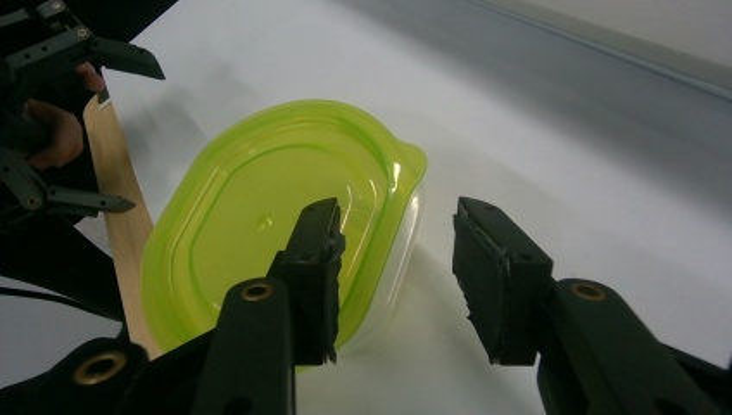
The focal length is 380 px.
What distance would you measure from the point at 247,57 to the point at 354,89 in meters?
0.118

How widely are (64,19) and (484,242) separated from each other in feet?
0.987

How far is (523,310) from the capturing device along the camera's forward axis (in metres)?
0.074

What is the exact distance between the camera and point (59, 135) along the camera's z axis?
27.0cm

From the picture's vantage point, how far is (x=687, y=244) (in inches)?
5.30

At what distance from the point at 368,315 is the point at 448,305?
0.118 ft

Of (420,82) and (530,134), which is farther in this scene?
(420,82)

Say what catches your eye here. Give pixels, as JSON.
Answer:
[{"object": "round green container", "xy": [259, 234]}]

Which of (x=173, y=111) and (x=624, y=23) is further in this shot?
(x=173, y=111)

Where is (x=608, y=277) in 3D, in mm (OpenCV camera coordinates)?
(91, 26, 140)

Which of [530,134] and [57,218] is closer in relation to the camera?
[530,134]

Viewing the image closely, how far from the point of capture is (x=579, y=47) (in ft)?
0.615

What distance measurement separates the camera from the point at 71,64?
0.766ft

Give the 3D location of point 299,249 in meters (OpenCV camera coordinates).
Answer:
(-0.014, 0.009, 0.078)

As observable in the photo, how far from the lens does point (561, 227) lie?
0.154m

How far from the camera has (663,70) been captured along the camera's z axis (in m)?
0.161

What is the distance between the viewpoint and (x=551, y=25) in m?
0.193

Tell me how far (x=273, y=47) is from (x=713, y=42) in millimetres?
264
